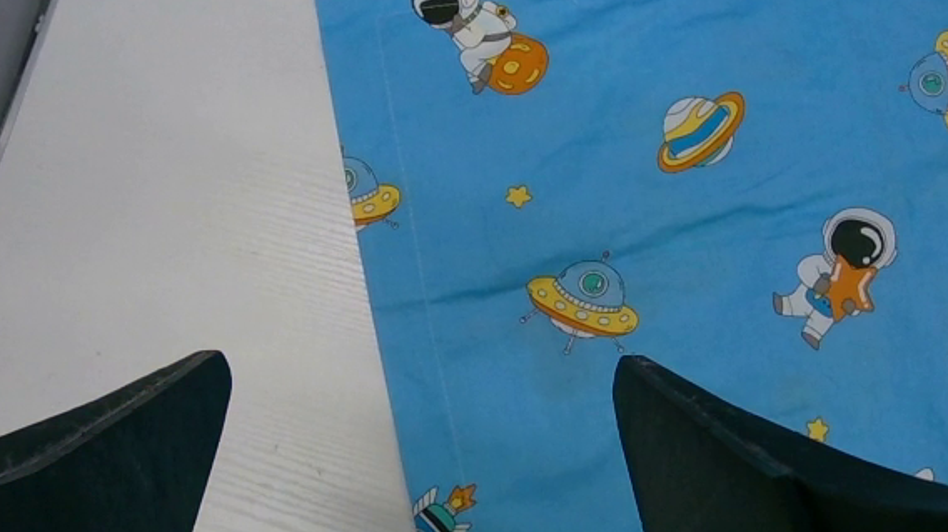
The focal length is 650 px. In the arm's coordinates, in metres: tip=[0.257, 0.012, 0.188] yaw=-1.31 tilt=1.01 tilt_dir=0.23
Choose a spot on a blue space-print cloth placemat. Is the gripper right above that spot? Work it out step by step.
Blue space-print cloth placemat: at (688, 144)
Where the gripper would land: (412, 371)
Offset right in the image ≈ 0.141 m
Offset up in the image ≈ 0.119 m
Image right, in the arm's axes = (cos(yaw), sin(yaw)) = (cos(-1.31), sin(-1.31)) = (0.258, -0.966)
Image up, in the arm's axes = (-sin(yaw), cos(yaw)) = (0.966, 0.258)
Move = offset right * image right + offset up * image up = 0.141 * (0.258, -0.966) + 0.119 * (0.966, 0.258) = (0.151, -0.106) m
New position = tip + move = (0.257, 0.012) + (0.151, -0.106) = (0.408, -0.094) m
Length of the move = sqrt(0.151^2 + (-0.106)^2) = 0.184 m
Lined up (within 0.02 m)? 0.184 >= 0.02, so no
